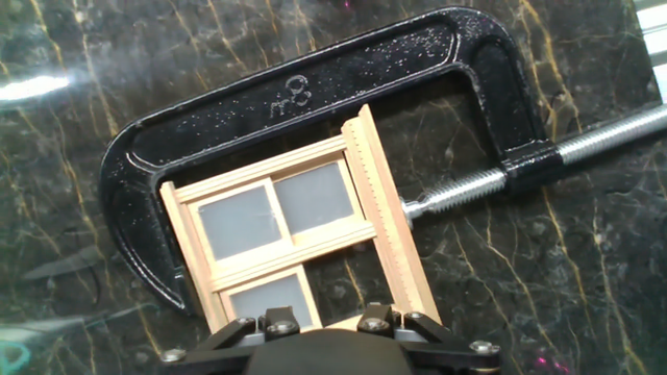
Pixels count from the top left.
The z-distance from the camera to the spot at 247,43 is 32.3 centimeters.
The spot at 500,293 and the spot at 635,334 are 10.1 centimeters apart.
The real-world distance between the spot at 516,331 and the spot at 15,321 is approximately 35.2 centimeters.
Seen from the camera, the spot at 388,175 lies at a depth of 30.5 centimeters.
